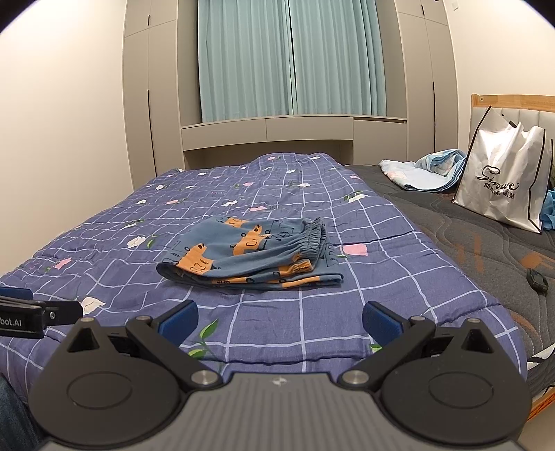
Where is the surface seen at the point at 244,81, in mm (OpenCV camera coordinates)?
(-354, -1530, 2100)

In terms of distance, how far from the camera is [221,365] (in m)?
0.201

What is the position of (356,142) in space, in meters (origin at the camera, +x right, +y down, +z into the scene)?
(0.597, -0.785, 1.873)

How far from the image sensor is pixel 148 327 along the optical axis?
7.7cm

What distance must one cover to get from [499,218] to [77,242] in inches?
45.84

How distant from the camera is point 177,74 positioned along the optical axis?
65.55 inches

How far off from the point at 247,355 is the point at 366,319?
127 mm

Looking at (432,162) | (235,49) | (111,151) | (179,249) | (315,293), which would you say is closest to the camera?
(315,293)

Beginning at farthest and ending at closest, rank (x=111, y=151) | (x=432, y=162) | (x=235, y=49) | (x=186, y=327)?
(x=235, y=49) > (x=111, y=151) > (x=432, y=162) > (x=186, y=327)

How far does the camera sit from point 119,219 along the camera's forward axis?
0.672 meters

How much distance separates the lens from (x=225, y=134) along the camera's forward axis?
1.881 m

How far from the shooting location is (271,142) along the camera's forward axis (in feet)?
6.497

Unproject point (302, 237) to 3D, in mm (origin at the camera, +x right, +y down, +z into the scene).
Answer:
(30, -5, 348)

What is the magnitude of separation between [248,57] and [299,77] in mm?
537

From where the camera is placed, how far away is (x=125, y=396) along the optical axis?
0.042 metres

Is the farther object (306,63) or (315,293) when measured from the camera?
(306,63)

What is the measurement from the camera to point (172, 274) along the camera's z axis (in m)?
0.319

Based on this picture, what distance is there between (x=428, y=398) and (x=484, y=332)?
1.71 inches

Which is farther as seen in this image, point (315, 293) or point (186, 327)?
point (315, 293)

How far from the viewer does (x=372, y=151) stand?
1891mm

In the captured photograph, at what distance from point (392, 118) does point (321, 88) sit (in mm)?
744

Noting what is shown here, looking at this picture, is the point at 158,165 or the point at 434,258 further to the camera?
the point at 158,165

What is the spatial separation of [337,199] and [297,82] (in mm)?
2005
